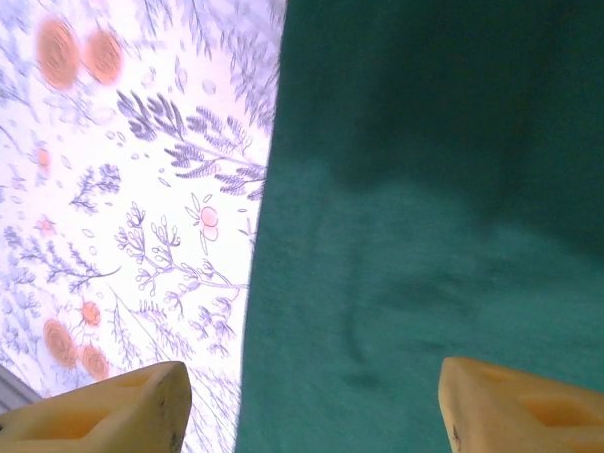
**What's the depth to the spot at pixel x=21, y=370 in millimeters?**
About 334mm

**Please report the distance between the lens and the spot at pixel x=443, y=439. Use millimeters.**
About 158mm

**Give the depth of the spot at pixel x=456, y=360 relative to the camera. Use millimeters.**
About 85mm

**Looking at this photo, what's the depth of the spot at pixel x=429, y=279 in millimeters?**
About 148mm

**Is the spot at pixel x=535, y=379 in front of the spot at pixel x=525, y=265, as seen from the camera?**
Yes

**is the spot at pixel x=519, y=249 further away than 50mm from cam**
Yes

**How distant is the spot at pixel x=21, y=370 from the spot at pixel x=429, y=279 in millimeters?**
About 358mm

